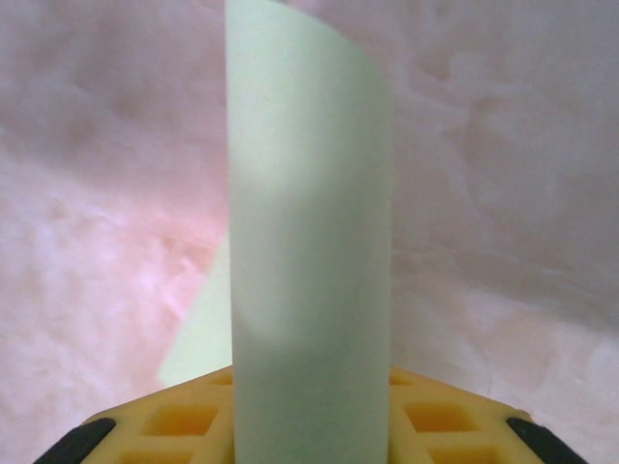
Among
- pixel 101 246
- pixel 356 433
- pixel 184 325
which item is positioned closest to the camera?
pixel 356 433

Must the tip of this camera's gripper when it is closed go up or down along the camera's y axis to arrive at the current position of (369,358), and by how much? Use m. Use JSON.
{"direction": "up", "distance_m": 0.017}

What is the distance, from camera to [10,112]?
0.249 metres

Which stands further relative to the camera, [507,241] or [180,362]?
[180,362]

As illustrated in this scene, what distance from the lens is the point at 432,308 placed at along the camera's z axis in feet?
0.442

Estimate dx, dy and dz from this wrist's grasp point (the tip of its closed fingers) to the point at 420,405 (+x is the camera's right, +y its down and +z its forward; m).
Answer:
(0.020, -0.004, -0.023)

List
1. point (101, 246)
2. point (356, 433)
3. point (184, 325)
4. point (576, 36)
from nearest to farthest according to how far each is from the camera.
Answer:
point (356, 433) → point (576, 36) → point (184, 325) → point (101, 246)

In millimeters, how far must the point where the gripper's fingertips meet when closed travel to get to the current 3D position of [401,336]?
58

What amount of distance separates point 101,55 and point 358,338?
22.3cm

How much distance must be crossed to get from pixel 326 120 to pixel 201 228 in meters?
0.139

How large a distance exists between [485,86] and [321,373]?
11.1 centimetres

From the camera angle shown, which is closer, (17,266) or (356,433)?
(356,433)

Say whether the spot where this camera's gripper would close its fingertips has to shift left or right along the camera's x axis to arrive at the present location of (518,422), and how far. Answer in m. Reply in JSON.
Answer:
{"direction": "right", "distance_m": 0.034}

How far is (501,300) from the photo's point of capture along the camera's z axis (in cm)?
12.5

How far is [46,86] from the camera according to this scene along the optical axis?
229 millimetres

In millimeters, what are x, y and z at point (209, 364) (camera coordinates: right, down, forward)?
(-49, 63, 185)

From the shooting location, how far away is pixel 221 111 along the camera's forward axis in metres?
0.171

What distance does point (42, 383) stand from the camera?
255 millimetres

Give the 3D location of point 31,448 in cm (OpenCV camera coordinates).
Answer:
(-19.6, 14.9, 26.6)

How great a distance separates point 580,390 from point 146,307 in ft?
0.628

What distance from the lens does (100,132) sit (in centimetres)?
21.0

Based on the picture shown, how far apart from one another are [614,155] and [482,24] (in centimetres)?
5.7

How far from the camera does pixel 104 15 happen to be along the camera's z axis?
20.1cm

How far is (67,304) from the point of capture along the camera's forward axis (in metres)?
0.235

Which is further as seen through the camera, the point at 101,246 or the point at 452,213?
the point at 101,246

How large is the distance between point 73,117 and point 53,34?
5.2 cm

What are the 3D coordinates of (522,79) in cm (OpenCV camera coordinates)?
(6.6, -4.9, 11.7)
